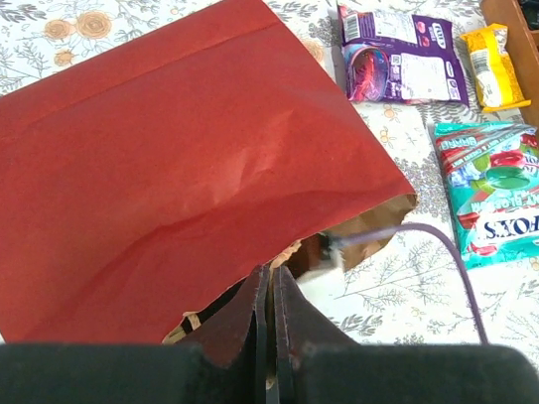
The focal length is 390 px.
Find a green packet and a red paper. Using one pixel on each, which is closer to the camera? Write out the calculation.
Green packet: at (507, 219), depth ≈ 44.6 cm
Red paper: at (132, 181), depth ≈ 26.4 cm
Comparison: 26.4 < 44.6
Closer to the camera: red paper
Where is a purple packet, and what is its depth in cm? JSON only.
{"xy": [401, 61], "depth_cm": 47.3}
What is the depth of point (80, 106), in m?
0.28
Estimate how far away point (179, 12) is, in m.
0.48
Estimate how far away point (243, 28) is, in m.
0.30
